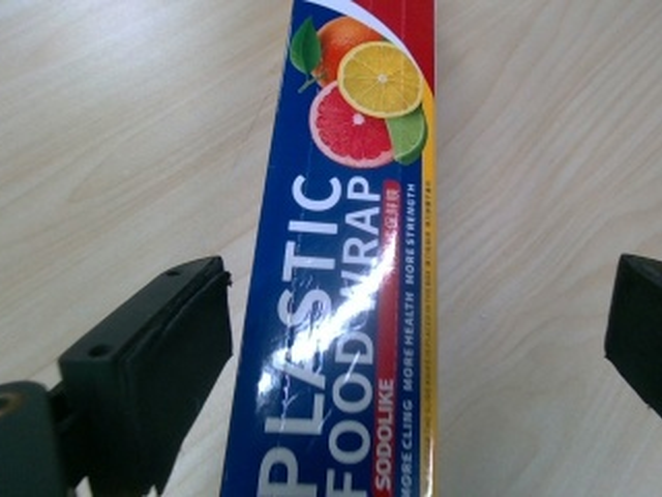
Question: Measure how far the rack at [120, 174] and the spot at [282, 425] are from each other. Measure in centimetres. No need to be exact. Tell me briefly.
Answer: No rack in view, so I can't say.

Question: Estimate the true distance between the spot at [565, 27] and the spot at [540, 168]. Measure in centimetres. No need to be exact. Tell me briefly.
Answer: About 10 centimeters, straight-line.

